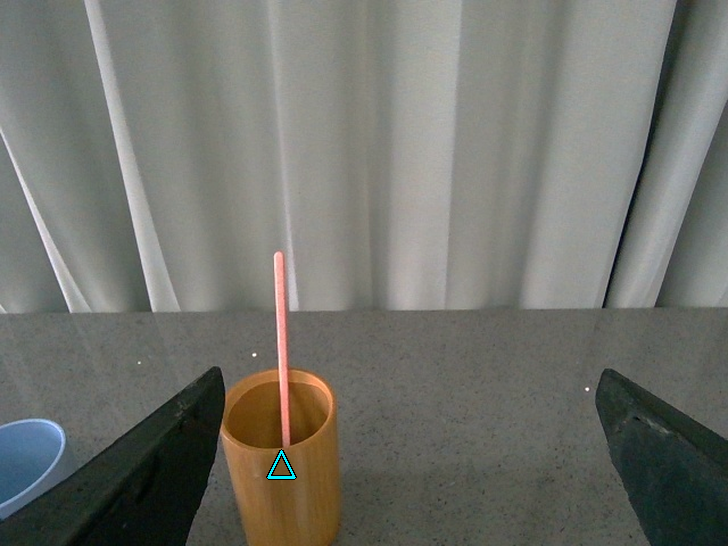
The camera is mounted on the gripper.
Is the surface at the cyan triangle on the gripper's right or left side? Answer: left
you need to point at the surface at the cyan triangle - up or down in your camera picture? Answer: down
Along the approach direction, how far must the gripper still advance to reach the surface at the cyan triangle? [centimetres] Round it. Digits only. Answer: 11
